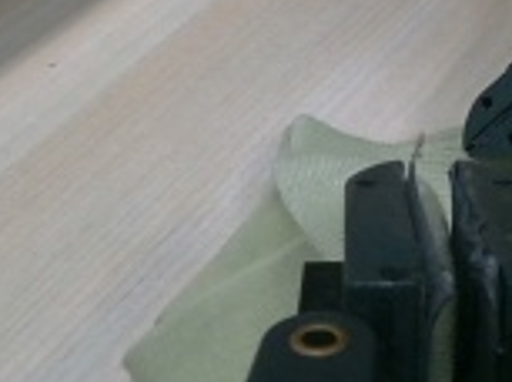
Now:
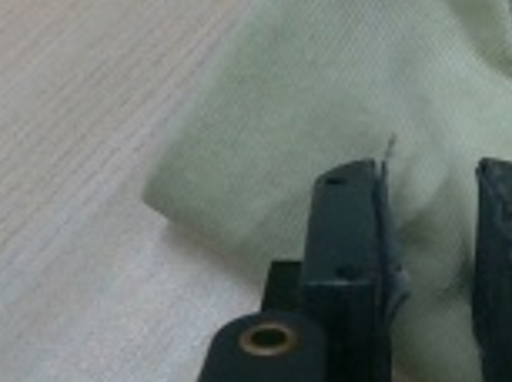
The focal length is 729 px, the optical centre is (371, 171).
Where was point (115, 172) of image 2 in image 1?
[144, 289]
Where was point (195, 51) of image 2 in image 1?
[206, 197]
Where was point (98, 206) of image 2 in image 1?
[131, 315]
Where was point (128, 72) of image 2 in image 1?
[155, 211]
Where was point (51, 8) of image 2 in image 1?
[97, 156]
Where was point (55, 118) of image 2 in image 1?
[99, 245]
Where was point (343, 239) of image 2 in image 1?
on the gripper
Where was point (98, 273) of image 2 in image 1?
[130, 366]
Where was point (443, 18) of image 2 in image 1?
hidden
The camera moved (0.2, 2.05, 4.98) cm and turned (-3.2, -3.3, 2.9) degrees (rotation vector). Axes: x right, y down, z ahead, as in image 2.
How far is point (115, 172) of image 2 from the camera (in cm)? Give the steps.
In image 1: (144, 289)
Lens distortion: small
Without the rotation = (144, 289) rotated by (3.2, 3.3, -2.9) degrees = (196, 256)
Disparity in y = 256 - 172 = 84 px
Pixels from centre = 256 - 171 = 85 px
Depth = (focal length * move down - pixels from centre * move ahead) / disparity = (729 * 2.05 - 85 * 4.98) / 84 = (1494.45 - 423.3) / 84 = 1071.15 / 84 = 12.8 cm
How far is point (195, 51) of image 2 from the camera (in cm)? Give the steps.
In image 1: (206, 197)
Lens distortion: small
Without the rotation = (206, 197) rotated by (3.2, 3.3, -2.9) degrees = (250, 163)
Disparity in y = 163 - 51 = 112 px
Pixels from centre = 163 - 171 = -8 px
Depth = (focal length * move down - pixels from centre * move ahead) / disparity = (729 * 2.05 - (-8) * 4.98) / 112 = (1494.45 - (-39.84)) / 112 = 1534.29 / 112 = 13.7 cm
